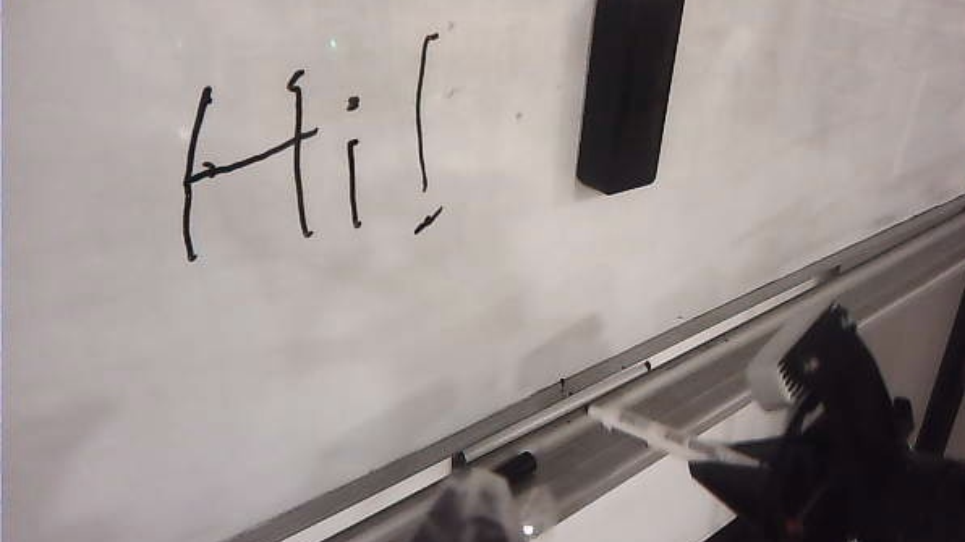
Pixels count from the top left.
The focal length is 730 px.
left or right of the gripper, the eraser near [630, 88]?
Right, as far as I can tell.
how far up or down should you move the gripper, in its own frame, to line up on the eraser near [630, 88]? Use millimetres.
Move the gripper 63 millimetres down.
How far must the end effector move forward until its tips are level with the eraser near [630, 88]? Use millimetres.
Approximately 350 millimetres.
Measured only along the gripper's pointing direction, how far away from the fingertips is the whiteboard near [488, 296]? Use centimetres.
31.2 centimetres from the fingertips.
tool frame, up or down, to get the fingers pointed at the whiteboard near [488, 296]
Move down.
